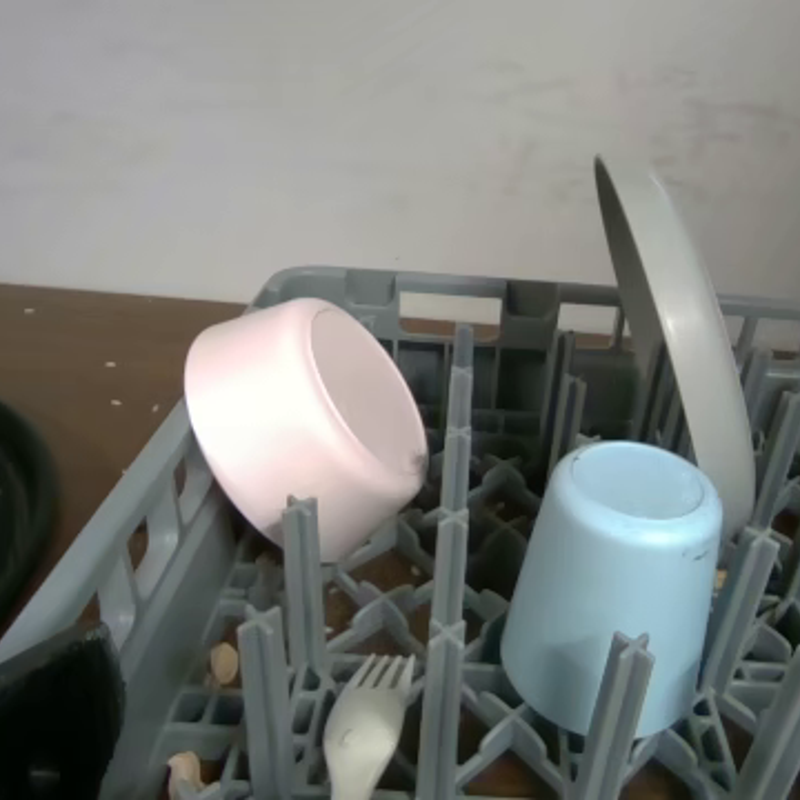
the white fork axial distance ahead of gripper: 10.6cm
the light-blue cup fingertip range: 13.8cm
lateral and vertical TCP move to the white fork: left: 3.3cm, down: 12.8cm
